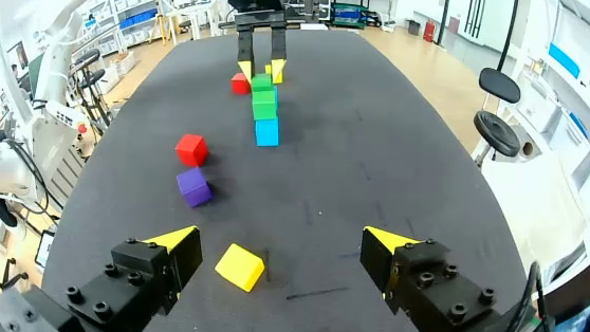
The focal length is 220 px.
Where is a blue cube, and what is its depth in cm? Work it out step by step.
Location: (266, 127)
Opposite edges: (266, 120), (266, 146)
Apparent size = 146 - 120 = 26 px
True size: about 3.7 cm
Depth = focal length * true size / apparent size = 220 * 3.7 / 26 = 31.3 cm
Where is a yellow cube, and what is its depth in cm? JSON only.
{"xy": [238, 265], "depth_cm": 16.5}
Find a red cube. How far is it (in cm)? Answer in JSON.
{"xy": [191, 148], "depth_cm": 26.4}
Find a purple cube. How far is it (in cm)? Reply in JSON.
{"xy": [194, 188], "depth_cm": 22.3}
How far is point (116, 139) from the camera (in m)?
0.329
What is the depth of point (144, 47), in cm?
330.3
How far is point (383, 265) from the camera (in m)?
0.078
